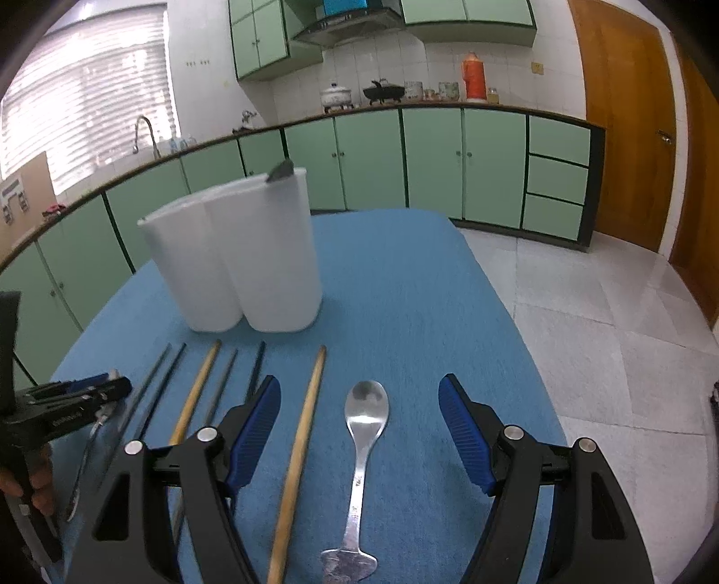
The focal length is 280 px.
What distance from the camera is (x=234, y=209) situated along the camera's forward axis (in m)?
0.160

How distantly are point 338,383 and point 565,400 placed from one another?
2.593 ft

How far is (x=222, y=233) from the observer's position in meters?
0.174

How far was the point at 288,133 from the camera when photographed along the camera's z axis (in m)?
1.714

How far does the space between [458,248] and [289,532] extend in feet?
1.065

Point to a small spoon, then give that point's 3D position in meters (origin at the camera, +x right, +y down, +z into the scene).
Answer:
(365, 453), at (0.003, 0.082, 0.139)

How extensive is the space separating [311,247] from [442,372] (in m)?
0.135

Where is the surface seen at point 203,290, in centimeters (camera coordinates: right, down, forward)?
(-13.4, -1.4, 21.0)

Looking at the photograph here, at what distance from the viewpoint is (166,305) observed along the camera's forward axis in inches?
11.63

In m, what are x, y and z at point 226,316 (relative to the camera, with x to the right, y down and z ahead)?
(-0.122, 0.009, 0.233)

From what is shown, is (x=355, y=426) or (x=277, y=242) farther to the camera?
(x=277, y=242)

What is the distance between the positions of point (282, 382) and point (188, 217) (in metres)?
0.141

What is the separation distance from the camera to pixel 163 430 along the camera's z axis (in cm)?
15.2

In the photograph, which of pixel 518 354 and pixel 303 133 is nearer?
pixel 518 354

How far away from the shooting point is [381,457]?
136 mm

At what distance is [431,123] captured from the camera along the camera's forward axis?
4.168ft

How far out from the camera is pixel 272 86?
198.8 centimetres
